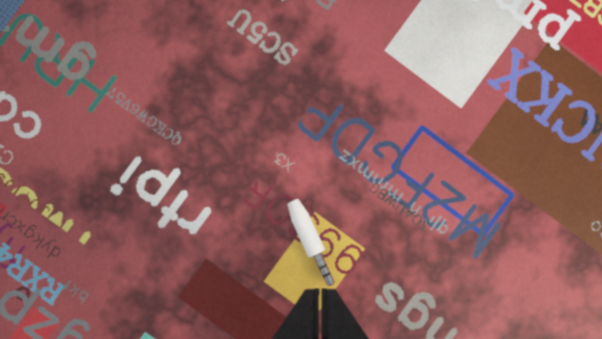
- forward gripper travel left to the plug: 2.5 centimeters
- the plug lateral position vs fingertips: Left: 0.4 centimeters
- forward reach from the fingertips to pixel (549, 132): 4.9 centimeters
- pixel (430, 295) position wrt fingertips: Right: 4.5 centimeters, down: 1.8 centimeters, forward: 2.1 centimeters
